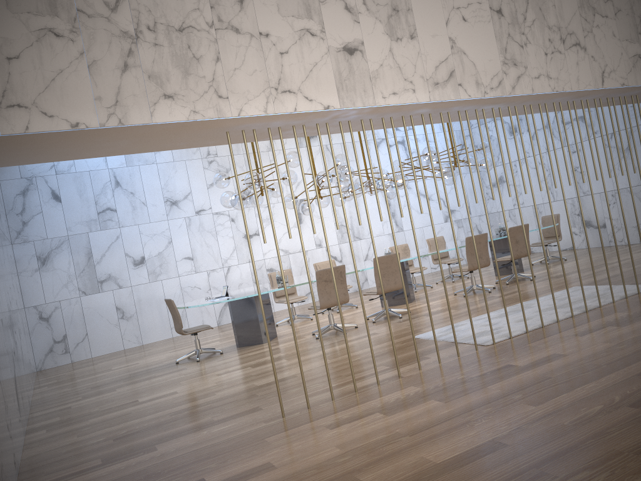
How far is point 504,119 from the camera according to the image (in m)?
14.9

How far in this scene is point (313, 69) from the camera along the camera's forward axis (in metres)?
4.78

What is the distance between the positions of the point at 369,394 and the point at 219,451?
1.39 meters

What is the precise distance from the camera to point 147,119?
4129 millimetres

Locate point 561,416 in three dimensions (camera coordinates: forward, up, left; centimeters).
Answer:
(353, -112, -154)

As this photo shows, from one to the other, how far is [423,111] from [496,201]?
10.7m

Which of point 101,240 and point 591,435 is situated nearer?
point 591,435

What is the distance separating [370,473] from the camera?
3246mm

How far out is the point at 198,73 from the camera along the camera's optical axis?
433cm

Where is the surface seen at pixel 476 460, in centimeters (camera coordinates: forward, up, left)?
(314, -125, -88)

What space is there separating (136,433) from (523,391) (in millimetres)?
3389

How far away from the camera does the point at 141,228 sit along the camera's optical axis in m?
11.8

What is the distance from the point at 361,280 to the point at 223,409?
893cm

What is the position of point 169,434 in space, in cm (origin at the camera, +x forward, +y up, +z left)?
(484, -169, 132)

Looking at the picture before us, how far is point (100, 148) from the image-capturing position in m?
4.58

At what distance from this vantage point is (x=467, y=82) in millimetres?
5535

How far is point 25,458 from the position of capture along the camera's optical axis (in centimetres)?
498

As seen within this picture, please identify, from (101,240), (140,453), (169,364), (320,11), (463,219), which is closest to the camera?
(140,453)

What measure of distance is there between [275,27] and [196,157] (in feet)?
26.7

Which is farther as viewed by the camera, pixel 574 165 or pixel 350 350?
pixel 574 165

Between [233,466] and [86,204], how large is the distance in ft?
29.3

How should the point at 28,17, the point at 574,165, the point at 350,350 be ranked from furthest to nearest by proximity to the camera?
the point at 574,165 → the point at 350,350 → the point at 28,17

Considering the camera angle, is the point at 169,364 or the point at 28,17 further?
the point at 169,364
